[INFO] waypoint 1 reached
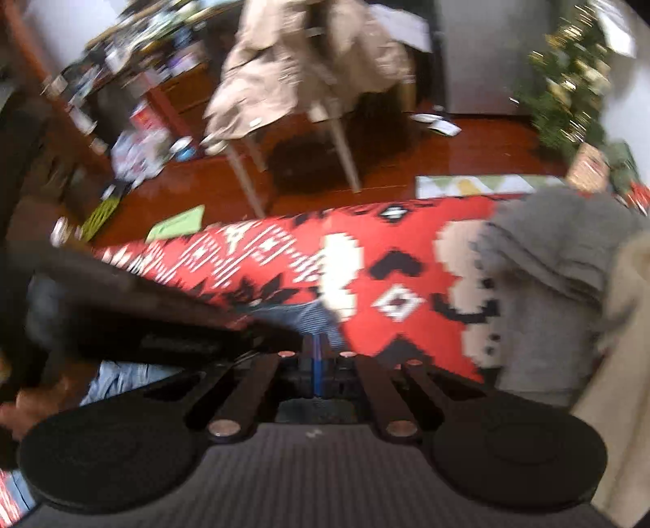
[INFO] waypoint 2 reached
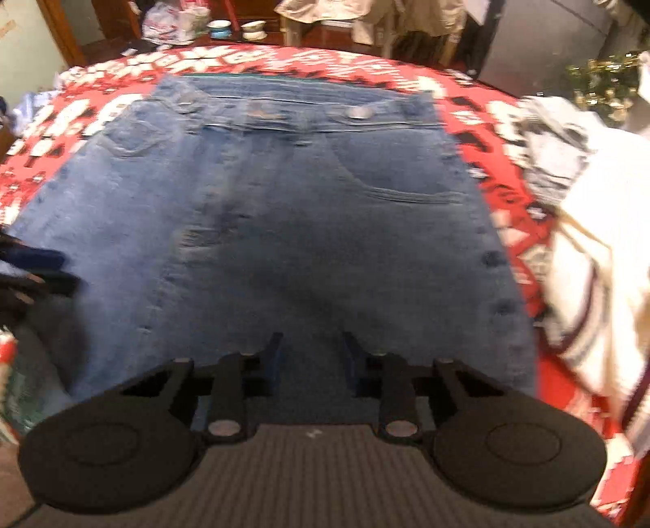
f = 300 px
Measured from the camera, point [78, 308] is 17.2 centimeters away.
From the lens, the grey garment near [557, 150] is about 20.3 centimeters away.
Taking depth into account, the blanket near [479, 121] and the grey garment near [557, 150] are 9.0 centimeters apart.
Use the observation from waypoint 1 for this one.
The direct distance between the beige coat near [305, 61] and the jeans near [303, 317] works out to 66.8 centimeters.
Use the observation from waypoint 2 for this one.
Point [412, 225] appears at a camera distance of 19.2 centimeters.
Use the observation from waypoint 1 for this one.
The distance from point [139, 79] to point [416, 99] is 151.5 centimeters.
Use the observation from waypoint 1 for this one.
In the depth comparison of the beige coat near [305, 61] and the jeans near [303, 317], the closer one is the jeans.
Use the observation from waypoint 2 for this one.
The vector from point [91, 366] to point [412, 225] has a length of 23.9 centimeters.
